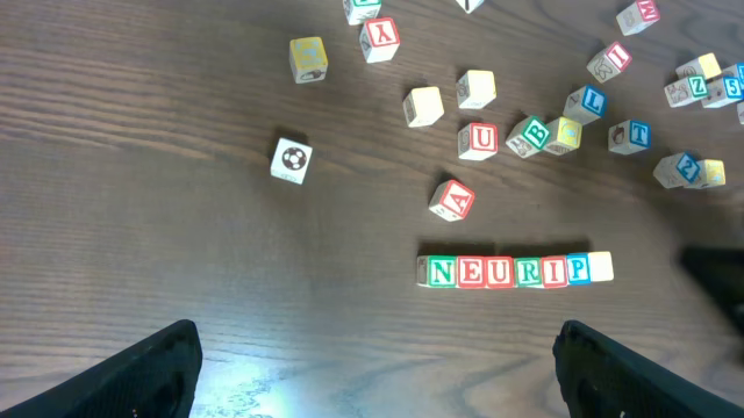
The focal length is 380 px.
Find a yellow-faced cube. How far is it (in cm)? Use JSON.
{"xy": [308, 59], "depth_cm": 35.5}
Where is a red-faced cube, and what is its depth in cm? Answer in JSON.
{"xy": [479, 134], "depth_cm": 38.9}
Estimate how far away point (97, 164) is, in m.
0.326
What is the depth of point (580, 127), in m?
0.421
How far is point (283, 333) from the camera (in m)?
0.344
